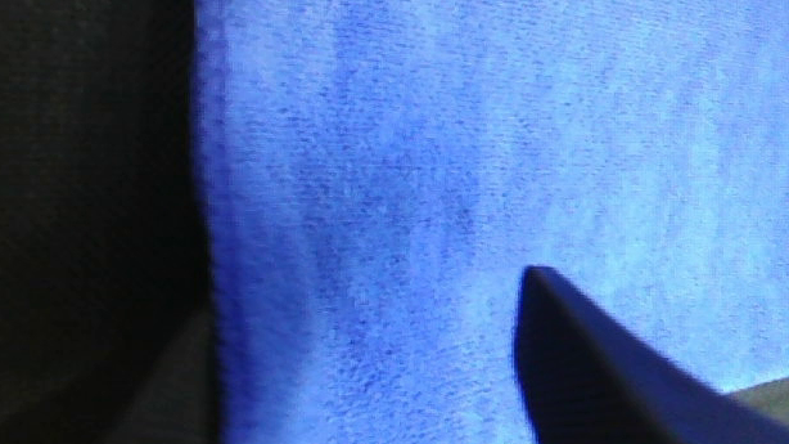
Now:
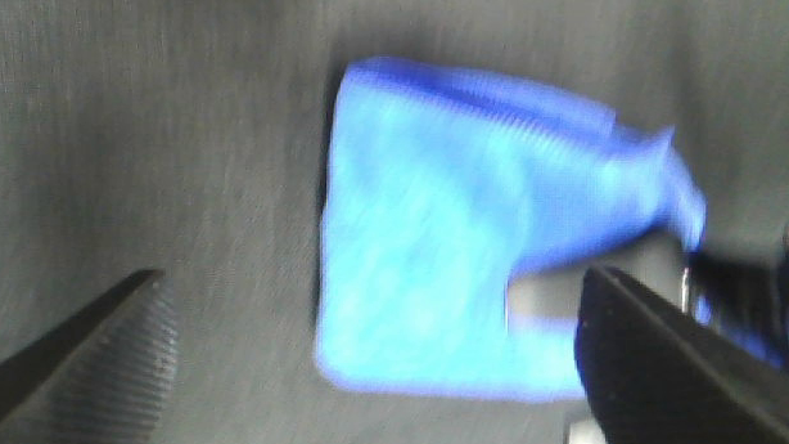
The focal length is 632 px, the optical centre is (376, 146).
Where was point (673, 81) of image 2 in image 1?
out of view
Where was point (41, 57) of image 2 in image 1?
out of view
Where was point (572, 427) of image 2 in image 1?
out of view
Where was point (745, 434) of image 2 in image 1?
on the gripper
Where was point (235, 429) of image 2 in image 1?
out of view
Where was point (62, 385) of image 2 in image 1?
on the gripper
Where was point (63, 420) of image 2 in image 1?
on the gripper
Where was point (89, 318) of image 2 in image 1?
on the gripper
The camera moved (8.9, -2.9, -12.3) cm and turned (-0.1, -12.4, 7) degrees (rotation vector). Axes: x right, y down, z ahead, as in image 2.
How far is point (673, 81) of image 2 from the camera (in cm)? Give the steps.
Same point in image 1: out of view, so can't triangulate
Depth ≈ 32.3 cm
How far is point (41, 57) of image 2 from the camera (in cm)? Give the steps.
Same point in image 1: out of view, so can't triangulate
Depth ≈ 21.8 cm
